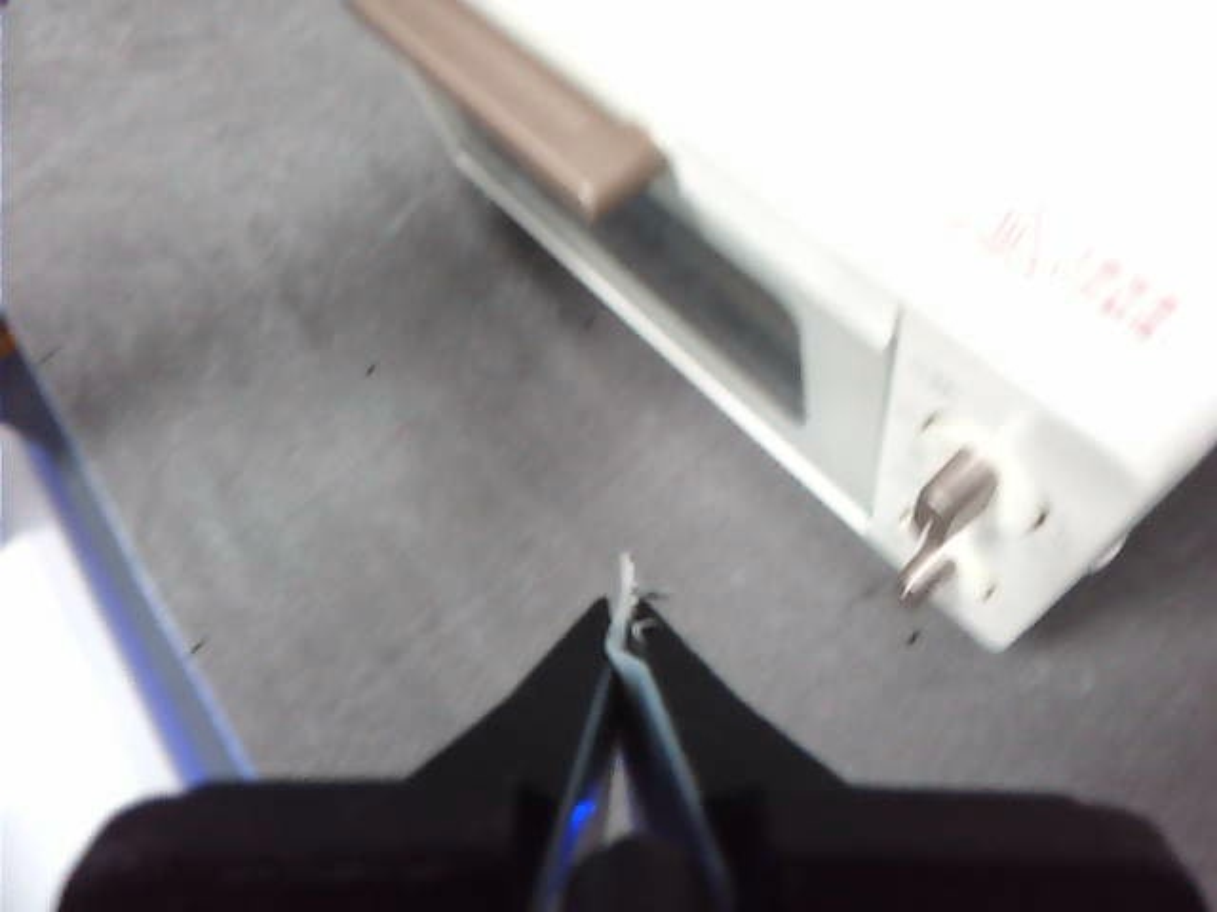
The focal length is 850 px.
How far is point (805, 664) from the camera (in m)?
0.355
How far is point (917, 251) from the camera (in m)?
0.189
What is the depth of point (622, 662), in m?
0.109
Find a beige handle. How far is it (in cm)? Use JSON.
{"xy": [584, 152], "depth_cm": 23.3}
